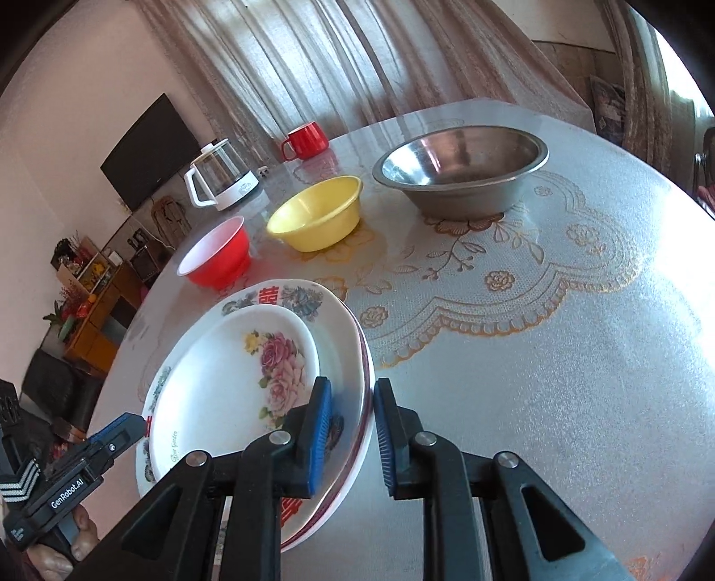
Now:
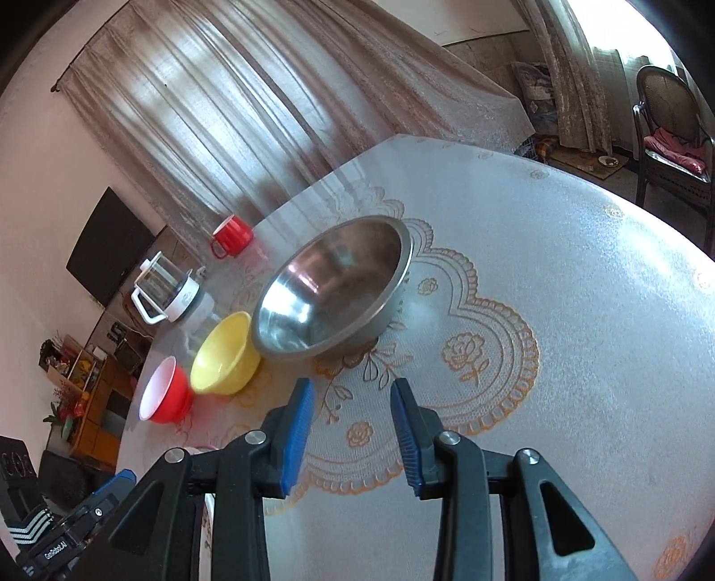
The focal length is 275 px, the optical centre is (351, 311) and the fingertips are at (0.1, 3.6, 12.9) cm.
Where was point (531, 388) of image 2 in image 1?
[639, 271]
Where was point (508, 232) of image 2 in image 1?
[603, 178]
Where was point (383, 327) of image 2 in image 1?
[508, 206]
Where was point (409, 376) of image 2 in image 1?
[542, 243]
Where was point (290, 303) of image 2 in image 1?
[414, 168]
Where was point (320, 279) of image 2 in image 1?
[443, 162]
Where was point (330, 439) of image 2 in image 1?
[464, 284]
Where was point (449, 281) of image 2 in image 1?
[561, 192]
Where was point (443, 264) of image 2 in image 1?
[554, 181]
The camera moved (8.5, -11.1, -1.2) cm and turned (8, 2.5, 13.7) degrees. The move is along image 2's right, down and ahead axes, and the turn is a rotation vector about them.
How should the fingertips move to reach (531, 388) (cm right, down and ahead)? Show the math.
In image 1: (639, 271)
Lens distortion: too large to triangulate
Estimated depth ≈ 14.3 cm
Right of the camera ≈ 11.5 cm
Down from the camera ≈ 4.9 cm
From the fingertips = (right, down, depth) − fingertips = (11.5, 4.9, 14.3) − (0.1, 3.6, 12.9) = (11.4, 1.3, 1.4) cm
Between the fingers? no
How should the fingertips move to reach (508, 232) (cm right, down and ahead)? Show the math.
In image 1: (603, 178)
Lens distortion: too large to triangulate
Estimated depth ≈ 23.3 cm
Right of the camera ≈ 15.7 cm
Down from the camera ≈ -7.9 cm
From the fingertips = (right, down, depth) − fingertips = (15.7, -7.9, 23.3) − (0.1, 3.6, 12.9) = (15.6, -11.5, 10.4) cm
Between the fingers? no
